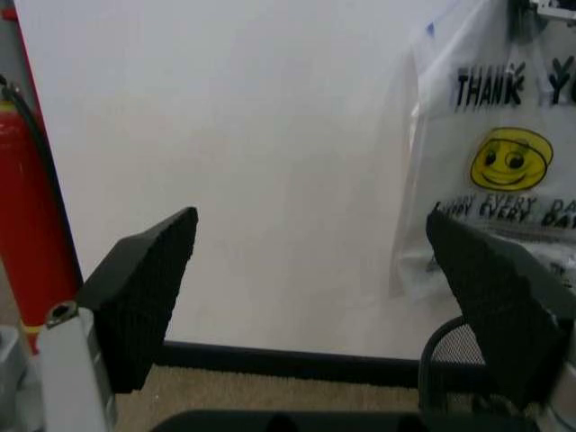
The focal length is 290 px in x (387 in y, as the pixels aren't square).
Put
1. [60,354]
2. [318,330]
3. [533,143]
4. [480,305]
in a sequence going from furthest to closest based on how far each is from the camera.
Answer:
[318,330]
[533,143]
[480,305]
[60,354]

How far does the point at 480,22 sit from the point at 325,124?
0.749 ft

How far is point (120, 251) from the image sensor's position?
93mm

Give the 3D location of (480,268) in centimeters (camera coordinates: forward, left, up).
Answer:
(9.4, -6.1, -1.3)

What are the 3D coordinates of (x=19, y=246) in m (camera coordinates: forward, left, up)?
(0.575, 0.533, -0.045)

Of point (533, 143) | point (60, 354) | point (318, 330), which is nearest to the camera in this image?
point (60, 354)

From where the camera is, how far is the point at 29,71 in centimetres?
52.8

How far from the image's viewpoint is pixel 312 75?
46.5cm

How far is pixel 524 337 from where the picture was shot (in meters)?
0.078

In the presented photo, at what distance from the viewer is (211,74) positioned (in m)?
0.480

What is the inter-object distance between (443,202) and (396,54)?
18.3 cm

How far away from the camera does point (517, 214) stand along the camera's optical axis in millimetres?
456

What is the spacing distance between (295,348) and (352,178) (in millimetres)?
293

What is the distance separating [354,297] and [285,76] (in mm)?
327

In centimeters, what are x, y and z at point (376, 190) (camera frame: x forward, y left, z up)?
(50.4, -15.1, 3.3)

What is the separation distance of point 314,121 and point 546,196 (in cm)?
35.5

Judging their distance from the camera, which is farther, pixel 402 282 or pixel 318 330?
pixel 318 330

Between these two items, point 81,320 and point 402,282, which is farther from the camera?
point 402,282

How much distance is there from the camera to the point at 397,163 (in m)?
0.488

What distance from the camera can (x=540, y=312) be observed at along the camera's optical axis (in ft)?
0.240

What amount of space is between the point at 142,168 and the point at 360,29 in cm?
41.5

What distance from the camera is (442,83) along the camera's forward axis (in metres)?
0.384
